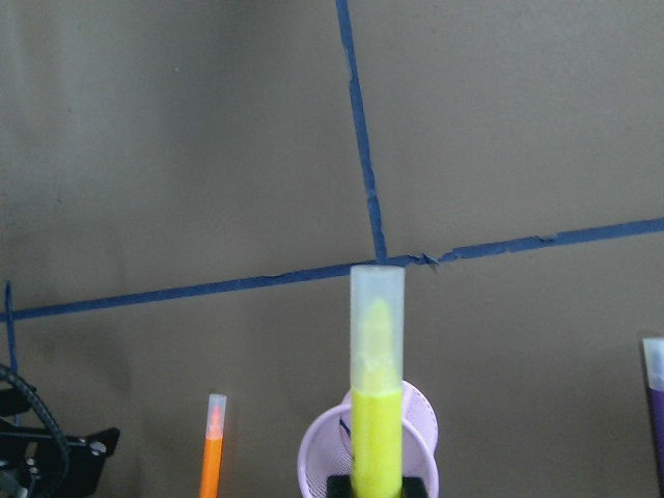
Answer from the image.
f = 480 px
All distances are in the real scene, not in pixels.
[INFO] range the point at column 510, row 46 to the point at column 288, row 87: 0.19 m
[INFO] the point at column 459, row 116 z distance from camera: 0.39 m
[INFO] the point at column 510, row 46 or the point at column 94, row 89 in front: The point at column 510, row 46
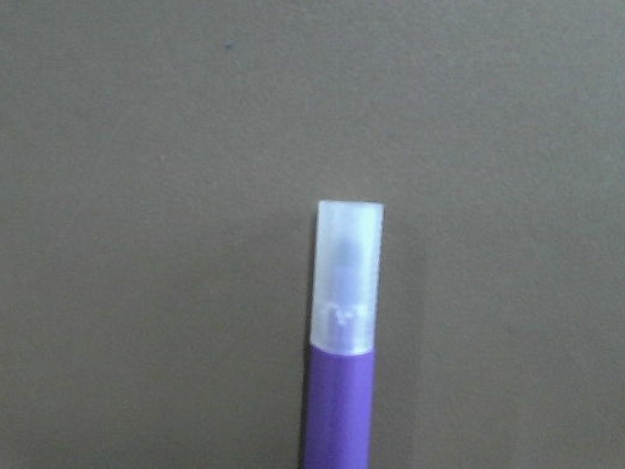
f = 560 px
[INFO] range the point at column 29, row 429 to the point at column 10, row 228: 0.05 m
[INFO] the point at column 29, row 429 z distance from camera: 0.15 m
